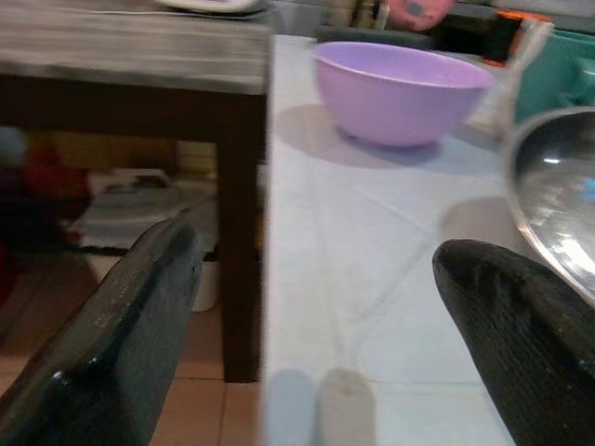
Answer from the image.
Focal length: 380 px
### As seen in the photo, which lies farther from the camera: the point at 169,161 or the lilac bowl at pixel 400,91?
The point at 169,161.

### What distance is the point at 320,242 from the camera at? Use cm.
Roughly 19.8 cm.

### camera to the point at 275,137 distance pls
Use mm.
Roughly 303 mm.

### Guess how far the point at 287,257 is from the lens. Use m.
Roughly 0.187 m.

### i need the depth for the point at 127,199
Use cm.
Roughly 93.8 cm.

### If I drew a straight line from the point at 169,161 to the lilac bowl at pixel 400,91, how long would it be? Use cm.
Roughly 86.7 cm.

